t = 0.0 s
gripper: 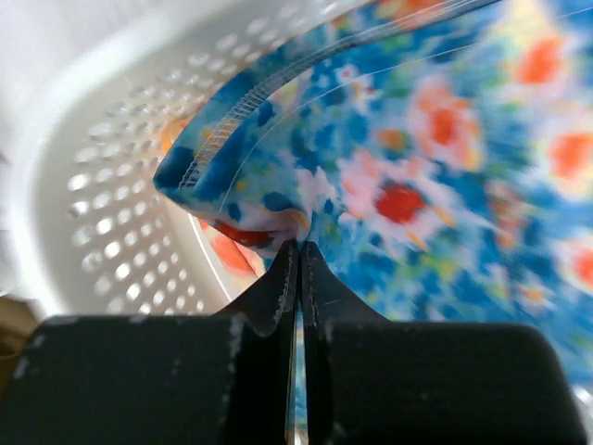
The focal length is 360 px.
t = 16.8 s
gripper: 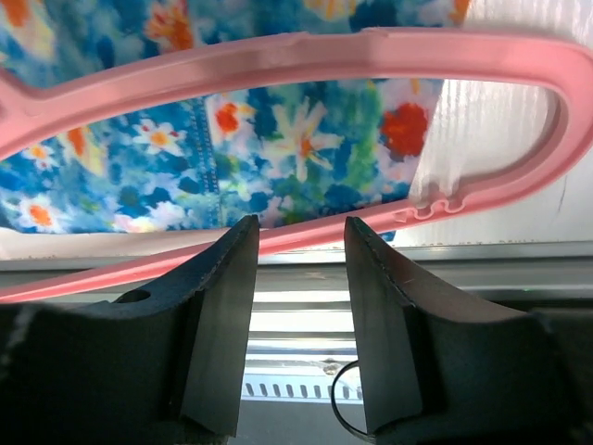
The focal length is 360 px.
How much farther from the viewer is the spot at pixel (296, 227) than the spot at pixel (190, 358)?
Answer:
12 cm
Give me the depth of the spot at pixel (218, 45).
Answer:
13 cm
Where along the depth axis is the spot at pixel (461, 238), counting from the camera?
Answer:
20 cm
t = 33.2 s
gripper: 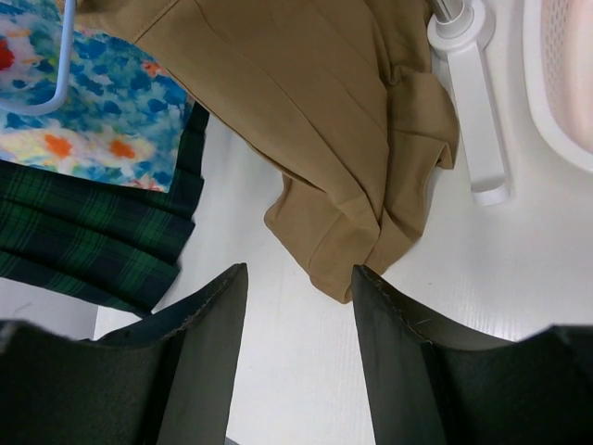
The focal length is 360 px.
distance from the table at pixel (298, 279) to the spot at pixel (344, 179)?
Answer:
19 cm
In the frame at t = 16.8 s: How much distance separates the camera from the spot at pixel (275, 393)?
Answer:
27 cm
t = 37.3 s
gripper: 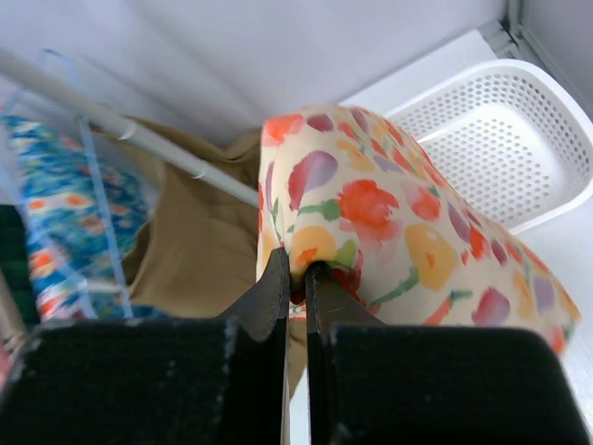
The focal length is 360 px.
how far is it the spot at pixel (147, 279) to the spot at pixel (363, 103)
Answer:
52 cm
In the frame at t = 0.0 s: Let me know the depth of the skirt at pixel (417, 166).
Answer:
18 cm
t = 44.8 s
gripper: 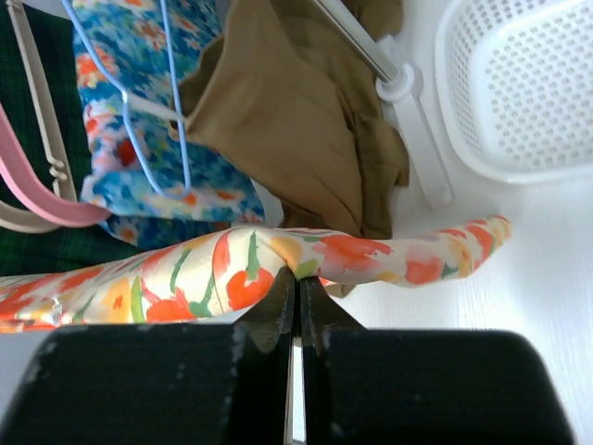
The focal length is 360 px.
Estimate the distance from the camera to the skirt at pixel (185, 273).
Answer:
17 cm
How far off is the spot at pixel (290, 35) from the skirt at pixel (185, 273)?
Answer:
42 cm
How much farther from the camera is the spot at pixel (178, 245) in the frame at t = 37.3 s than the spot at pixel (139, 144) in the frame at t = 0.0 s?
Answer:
25 cm
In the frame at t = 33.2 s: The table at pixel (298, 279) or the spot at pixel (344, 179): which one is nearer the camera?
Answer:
The spot at pixel (344, 179)
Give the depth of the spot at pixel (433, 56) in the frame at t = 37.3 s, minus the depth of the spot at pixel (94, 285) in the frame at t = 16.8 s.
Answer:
43 cm
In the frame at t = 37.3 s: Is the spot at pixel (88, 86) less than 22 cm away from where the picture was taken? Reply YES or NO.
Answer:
NO
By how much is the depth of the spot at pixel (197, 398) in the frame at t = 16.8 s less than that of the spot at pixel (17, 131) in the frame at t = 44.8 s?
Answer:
42 cm
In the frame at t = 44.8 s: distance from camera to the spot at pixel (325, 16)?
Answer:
35 cm
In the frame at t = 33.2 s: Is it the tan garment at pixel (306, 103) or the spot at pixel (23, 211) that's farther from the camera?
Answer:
The spot at pixel (23, 211)
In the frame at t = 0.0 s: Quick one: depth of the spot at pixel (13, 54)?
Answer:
20 cm
